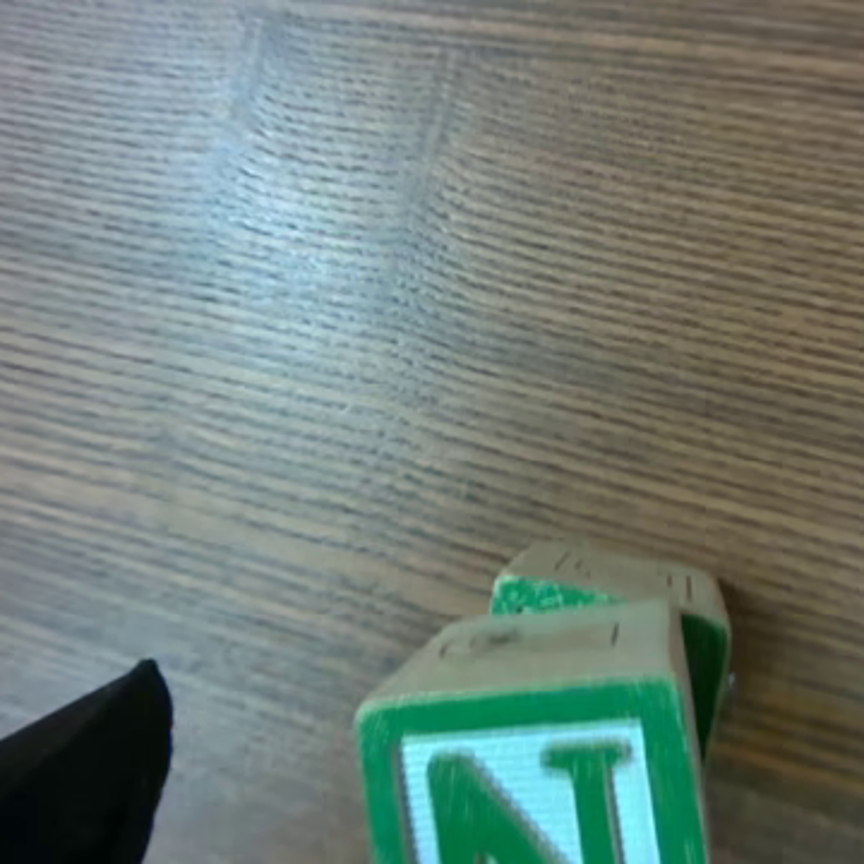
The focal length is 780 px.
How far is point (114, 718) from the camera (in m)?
0.083
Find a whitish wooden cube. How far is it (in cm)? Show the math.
Position in the image: (529, 728)
Endpoints: (363, 760), (693, 729)
Size in pixels = √((693 − 363)² + (760 − 729)²) = 331 px
Physical size ≈ 3.0 cm
Distance = focal length × physical size / size in pixels = 780 × 3.0 / 331 = 7.1 cm
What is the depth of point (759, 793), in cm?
12.6
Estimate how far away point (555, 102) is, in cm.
13.1
